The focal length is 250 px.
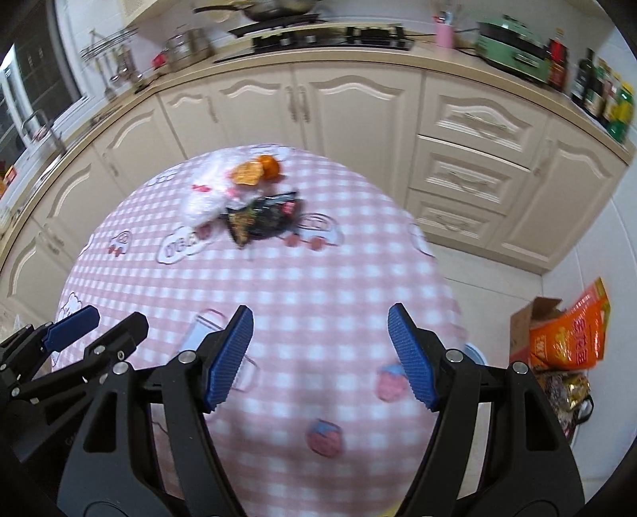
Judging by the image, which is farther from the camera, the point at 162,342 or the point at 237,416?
the point at 162,342

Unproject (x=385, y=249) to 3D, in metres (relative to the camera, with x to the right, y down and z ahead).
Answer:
(0.062, 0.004, 0.227)

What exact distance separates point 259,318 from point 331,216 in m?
0.13

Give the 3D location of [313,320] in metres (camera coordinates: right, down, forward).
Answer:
(-0.005, 0.062, 0.195)

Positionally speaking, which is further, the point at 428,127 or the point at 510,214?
the point at 510,214

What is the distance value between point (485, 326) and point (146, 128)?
179.2cm

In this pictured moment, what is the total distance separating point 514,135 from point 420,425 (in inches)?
30.16

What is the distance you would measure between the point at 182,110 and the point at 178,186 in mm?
917

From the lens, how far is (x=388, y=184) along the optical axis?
2.889 feet

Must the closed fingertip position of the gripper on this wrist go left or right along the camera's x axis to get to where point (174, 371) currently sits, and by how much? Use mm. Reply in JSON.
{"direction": "left", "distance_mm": 49}

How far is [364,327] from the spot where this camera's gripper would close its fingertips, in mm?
73

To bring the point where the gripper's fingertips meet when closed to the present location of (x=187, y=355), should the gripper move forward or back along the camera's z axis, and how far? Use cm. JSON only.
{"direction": "back", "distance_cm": 5.7}

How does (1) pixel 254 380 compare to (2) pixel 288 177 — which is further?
(2) pixel 288 177

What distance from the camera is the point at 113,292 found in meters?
0.23

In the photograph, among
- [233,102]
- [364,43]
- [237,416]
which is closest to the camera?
[237,416]

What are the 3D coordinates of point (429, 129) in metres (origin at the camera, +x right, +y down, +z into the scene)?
(0.330, -0.350, 0.635)

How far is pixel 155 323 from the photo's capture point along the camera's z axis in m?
0.20

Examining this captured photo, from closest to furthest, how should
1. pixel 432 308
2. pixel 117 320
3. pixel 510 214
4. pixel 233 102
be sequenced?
pixel 432 308 < pixel 117 320 < pixel 510 214 < pixel 233 102

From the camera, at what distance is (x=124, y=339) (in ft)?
0.30

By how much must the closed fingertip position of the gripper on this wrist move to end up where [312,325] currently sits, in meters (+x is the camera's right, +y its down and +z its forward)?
(-0.008, 0.029, 0.063)

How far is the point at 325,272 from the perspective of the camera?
221 millimetres

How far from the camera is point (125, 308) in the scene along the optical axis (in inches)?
8.53

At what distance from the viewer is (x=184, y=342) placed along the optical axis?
0.627 feet

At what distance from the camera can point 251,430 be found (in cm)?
14.3

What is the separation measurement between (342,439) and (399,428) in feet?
0.14

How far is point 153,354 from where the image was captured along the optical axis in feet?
0.60

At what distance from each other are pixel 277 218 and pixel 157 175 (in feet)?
1.02
